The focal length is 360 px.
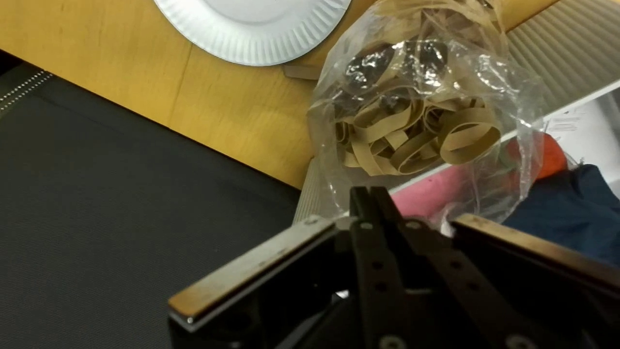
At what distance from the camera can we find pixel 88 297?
40.4cm

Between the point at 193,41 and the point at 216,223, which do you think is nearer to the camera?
the point at 193,41

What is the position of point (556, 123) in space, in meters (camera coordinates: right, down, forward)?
(0.284, -0.060, 0.411)

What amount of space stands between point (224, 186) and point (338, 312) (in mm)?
474

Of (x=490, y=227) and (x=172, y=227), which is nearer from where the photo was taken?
(x=490, y=227)

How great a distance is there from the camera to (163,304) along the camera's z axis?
0.429m

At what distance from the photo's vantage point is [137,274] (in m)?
0.437

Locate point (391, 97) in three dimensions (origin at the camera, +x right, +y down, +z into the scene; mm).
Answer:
(51, -50, 225)

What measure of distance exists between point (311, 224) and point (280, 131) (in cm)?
37.3

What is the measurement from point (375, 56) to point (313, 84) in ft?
0.723

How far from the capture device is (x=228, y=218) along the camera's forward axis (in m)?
0.523

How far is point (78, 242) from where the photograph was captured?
0.425 metres

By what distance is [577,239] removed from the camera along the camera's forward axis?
374 mm

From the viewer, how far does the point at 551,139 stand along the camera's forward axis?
1.289ft

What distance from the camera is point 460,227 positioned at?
0.125 meters

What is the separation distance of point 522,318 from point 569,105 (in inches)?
7.93

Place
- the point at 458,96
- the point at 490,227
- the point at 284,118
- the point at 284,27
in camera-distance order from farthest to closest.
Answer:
the point at 284,118 → the point at 284,27 → the point at 458,96 → the point at 490,227

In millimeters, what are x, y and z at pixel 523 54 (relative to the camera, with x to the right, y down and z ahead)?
(178, -101, 297)

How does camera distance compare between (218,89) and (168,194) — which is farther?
(168,194)

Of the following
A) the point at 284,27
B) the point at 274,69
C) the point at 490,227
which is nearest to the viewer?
the point at 490,227

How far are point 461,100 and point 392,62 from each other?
0.051 m

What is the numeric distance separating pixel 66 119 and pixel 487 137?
0.521 metres

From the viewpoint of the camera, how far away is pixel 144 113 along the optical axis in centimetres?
50.8
